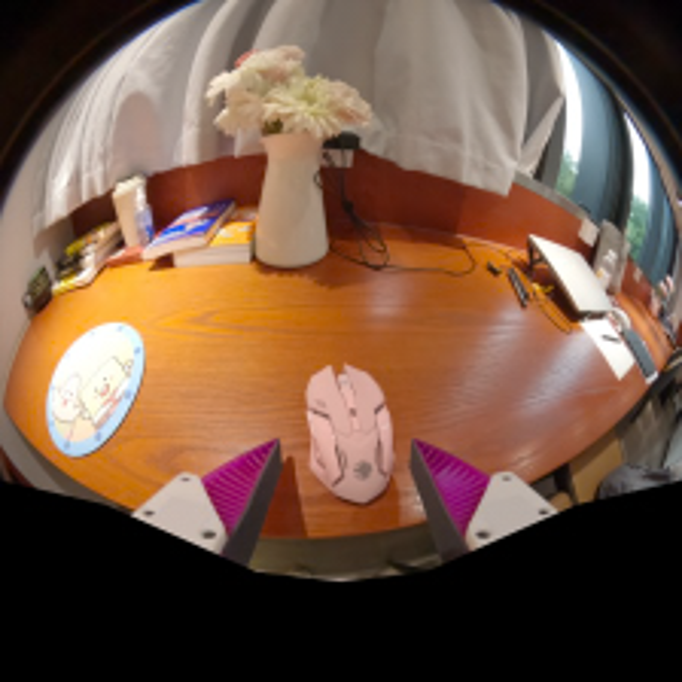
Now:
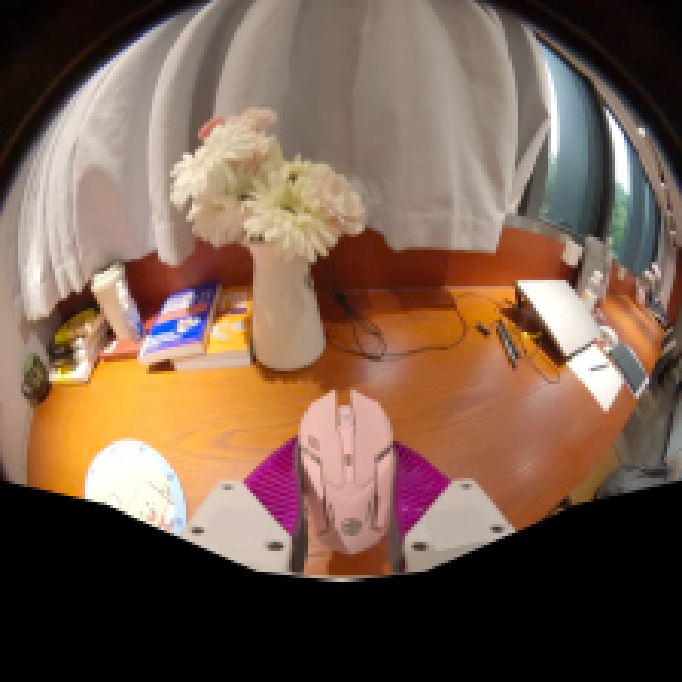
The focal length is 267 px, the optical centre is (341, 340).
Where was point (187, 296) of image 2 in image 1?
[200, 209]
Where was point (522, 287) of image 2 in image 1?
[534, 240]
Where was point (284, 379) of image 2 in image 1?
[280, 273]
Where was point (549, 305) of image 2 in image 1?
[563, 264]
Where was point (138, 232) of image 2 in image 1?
[166, 149]
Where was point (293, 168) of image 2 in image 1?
[313, 81]
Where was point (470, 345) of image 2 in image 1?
[478, 278]
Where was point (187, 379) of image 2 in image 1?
[185, 273]
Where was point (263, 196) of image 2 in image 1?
[283, 93]
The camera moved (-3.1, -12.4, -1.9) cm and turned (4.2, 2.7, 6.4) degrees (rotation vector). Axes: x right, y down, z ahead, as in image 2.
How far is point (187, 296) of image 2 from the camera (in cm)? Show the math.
In image 1: (200, 209)
Lens distortion: too large to triangulate
Depth ~ 50.4 cm
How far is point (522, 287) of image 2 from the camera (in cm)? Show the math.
In image 1: (534, 240)
Lens distortion: too large to triangulate
Depth ~ 54.1 cm
